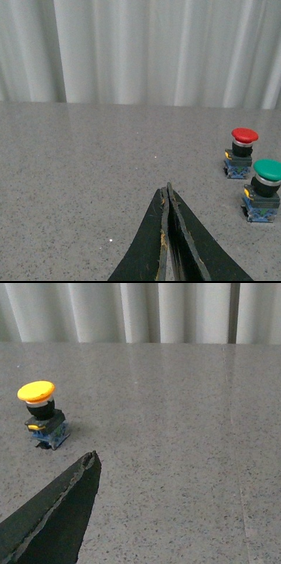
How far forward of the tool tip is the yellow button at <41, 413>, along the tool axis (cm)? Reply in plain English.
Still 19.0 centimetres.
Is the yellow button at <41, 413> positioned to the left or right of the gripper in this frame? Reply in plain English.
Easy: left.
